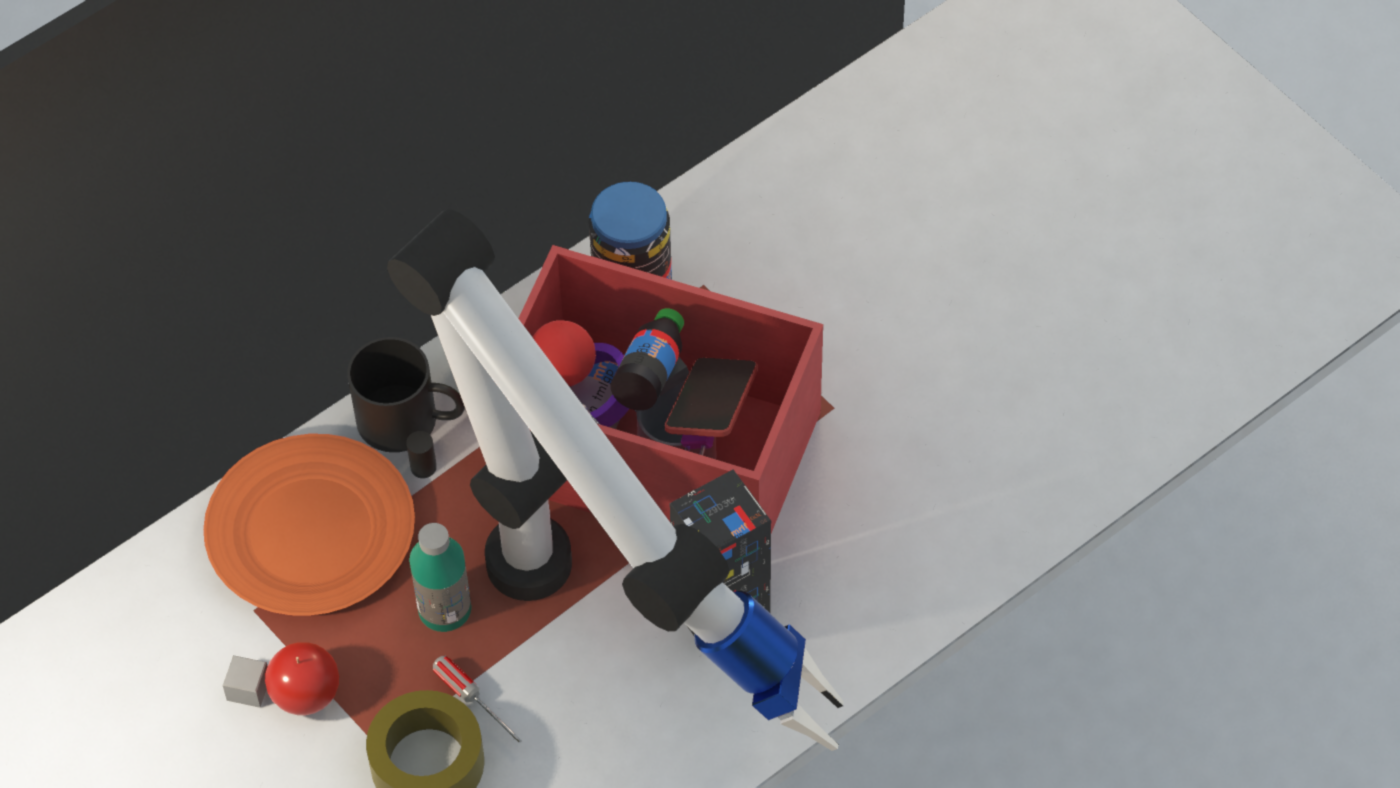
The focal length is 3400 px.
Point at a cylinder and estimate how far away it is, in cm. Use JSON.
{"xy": [421, 454], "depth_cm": 357.2}
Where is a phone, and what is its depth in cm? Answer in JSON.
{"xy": [711, 397], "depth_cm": 349.7}
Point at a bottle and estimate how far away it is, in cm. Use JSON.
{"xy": [648, 361], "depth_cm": 347.2}
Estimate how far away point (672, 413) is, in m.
3.48
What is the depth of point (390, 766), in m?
3.38
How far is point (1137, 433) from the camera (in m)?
3.63
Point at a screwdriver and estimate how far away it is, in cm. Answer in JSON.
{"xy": [464, 686], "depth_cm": 345.3}
